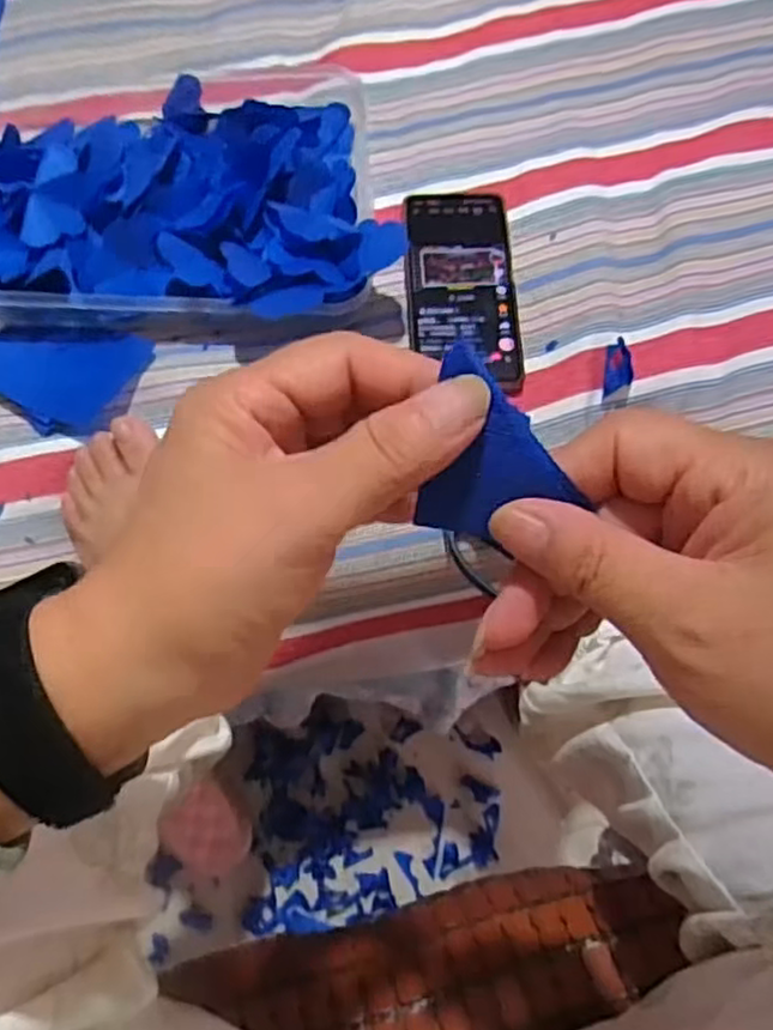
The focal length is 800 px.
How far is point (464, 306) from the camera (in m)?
0.57
